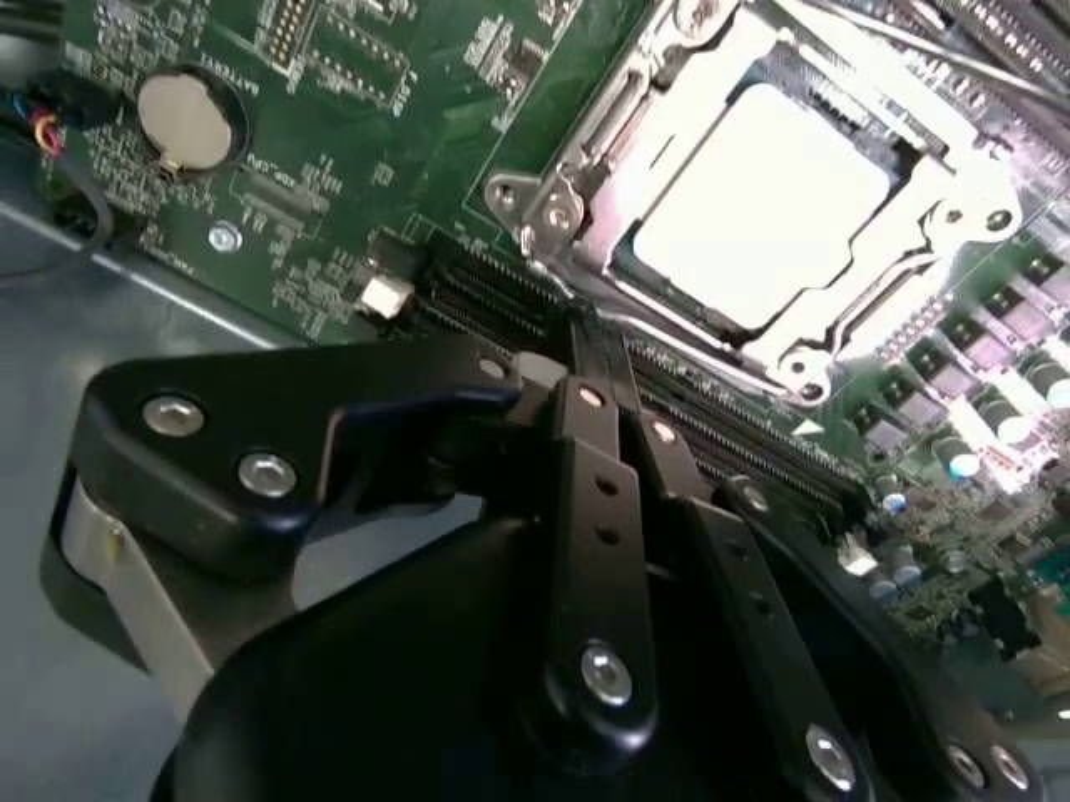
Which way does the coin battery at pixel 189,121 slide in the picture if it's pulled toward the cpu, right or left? right
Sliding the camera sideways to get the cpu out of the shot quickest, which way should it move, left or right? left
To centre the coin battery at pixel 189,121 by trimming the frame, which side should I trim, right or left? right
